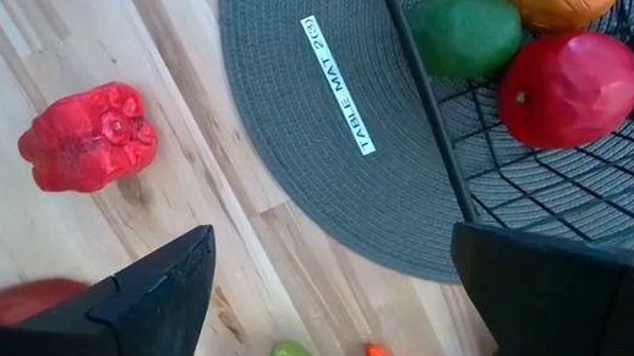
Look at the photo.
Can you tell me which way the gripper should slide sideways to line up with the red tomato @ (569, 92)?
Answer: right
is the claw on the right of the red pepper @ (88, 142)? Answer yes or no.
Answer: yes
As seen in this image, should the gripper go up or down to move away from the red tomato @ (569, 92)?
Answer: down
